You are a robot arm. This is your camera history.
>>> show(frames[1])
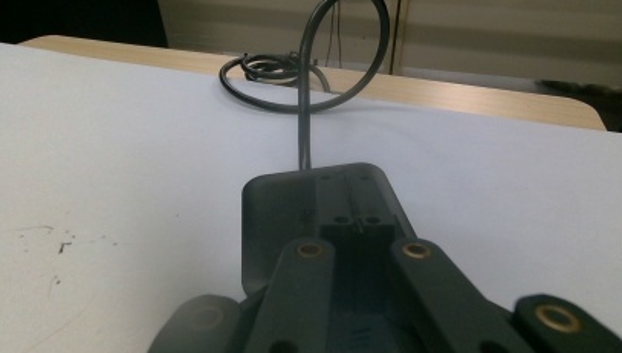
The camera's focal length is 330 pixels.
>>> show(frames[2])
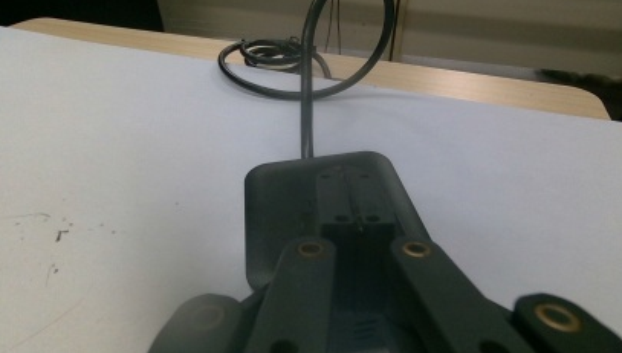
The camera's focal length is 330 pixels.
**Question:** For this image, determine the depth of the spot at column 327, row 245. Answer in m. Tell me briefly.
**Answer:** Its depth is about 0.074 metres.

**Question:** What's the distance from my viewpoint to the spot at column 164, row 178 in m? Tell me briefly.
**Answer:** Somewhere near 0.218 metres.

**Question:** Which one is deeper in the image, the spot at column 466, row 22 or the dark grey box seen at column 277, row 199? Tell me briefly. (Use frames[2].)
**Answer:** The spot at column 466, row 22 is deeper.

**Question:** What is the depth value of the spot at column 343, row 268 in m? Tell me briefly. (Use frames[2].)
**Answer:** 0.083 metres or so.

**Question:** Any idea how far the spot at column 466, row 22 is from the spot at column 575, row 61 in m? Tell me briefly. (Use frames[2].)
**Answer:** Best guess: 0.409 metres.

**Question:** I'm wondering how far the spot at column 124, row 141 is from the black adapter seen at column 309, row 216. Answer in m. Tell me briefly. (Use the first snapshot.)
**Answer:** roughly 0.233 metres

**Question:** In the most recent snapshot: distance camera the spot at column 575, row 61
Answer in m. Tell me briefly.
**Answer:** The camera is 1.176 metres from the spot at column 575, row 61.

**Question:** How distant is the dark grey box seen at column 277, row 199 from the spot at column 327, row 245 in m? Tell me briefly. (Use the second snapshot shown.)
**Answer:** Somewhere around 0.037 metres.

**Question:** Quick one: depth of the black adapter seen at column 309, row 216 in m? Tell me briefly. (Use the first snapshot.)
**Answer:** Estimated at 0.096 metres.

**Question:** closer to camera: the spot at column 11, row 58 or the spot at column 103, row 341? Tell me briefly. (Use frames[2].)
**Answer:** The closer one is the spot at column 103, row 341.

